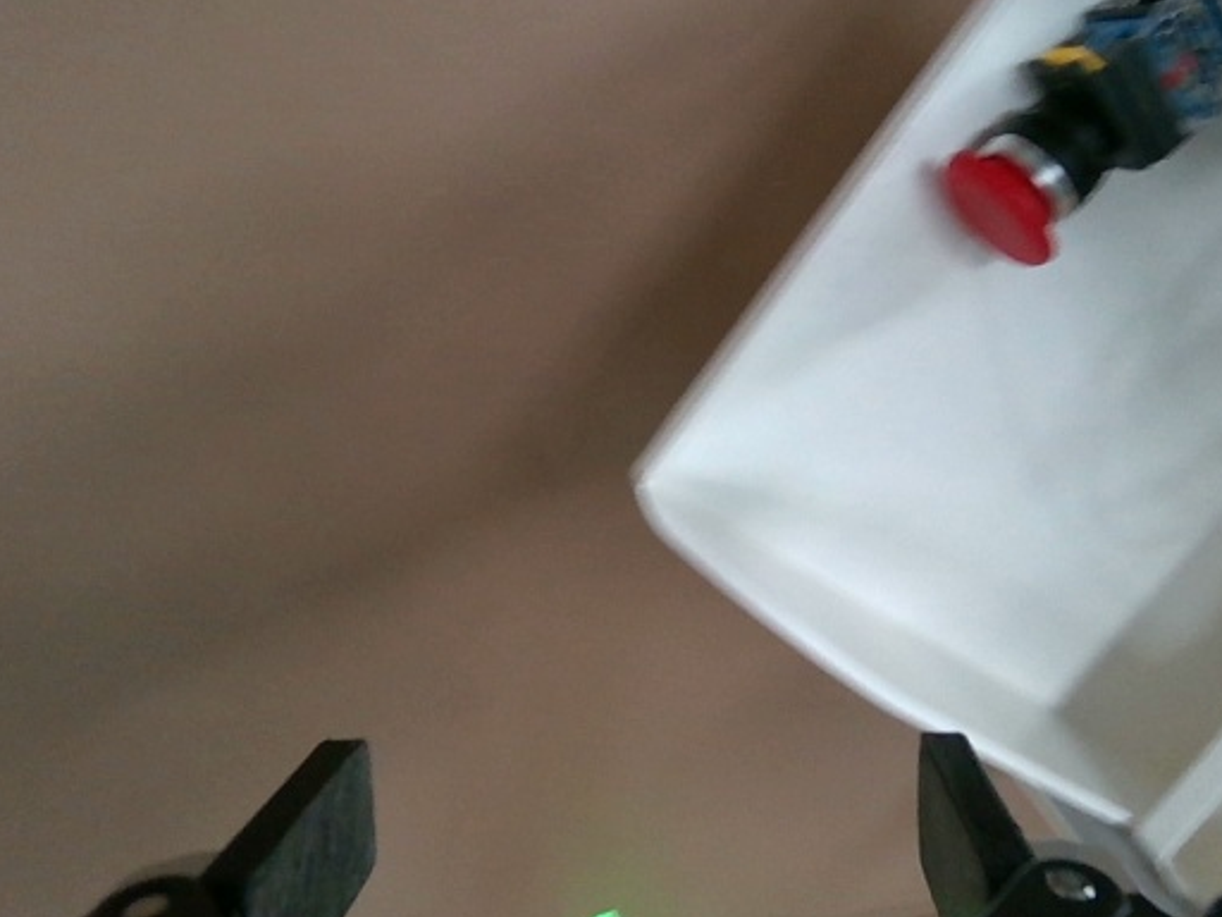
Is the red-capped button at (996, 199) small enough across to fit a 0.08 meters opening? yes
